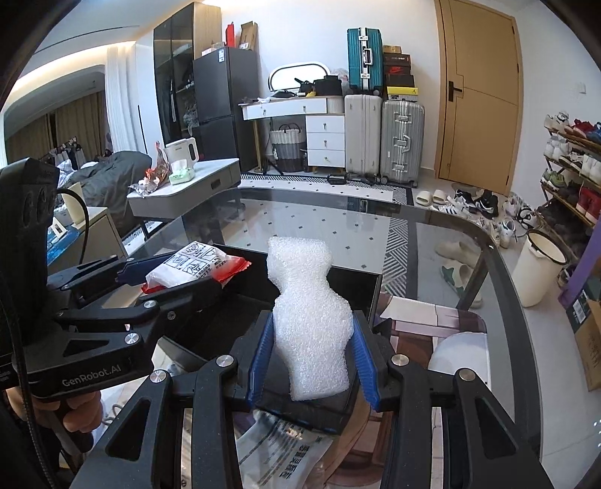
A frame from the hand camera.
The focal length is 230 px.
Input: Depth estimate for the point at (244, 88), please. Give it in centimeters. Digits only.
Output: 181.0
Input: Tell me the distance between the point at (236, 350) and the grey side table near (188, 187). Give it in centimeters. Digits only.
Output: 115.1
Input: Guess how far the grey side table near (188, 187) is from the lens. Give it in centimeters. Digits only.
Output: 99.1
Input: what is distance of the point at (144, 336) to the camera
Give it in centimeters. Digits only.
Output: 8.1
